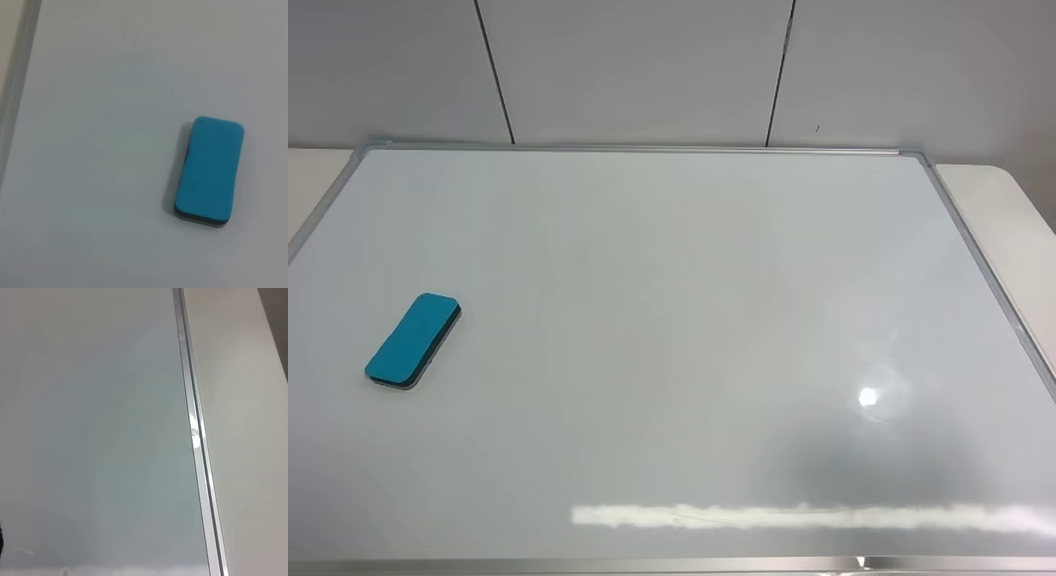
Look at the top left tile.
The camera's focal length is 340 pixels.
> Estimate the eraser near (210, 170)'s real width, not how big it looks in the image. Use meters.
Maybe 0.045 meters.
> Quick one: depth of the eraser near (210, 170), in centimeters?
Approximately 28.8 centimeters.
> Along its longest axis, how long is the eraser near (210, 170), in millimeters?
93 millimeters end to end.
